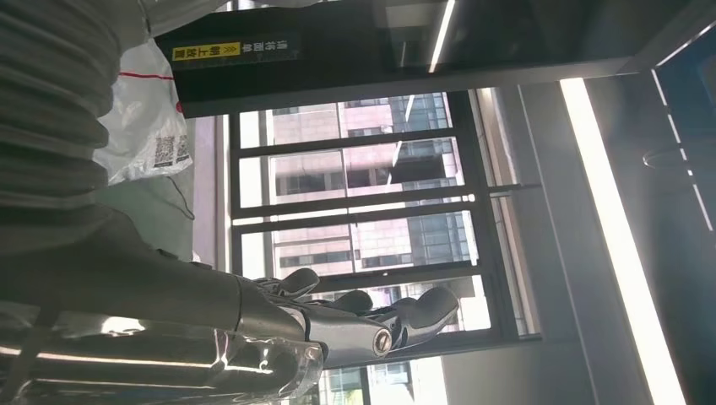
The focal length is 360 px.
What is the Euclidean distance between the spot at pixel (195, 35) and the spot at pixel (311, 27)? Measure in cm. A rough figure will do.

The spot at pixel (311, 27) lies at a distance from the spot at pixel (195, 35) of about 16 cm.

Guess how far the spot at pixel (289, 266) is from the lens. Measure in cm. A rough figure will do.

In this image, the depth of the spot at pixel (289, 266) is roughly 272 cm.

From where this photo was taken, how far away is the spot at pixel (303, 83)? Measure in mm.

The camera sees the spot at pixel (303, 83) at a depth of 478 mm.

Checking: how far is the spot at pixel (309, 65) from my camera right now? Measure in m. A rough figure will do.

From the viewpoint of this photo, the spot at pixel (309, 65) is 0.48 m away.

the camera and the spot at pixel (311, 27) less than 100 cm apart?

yes

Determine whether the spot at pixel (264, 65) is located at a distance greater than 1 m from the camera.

no

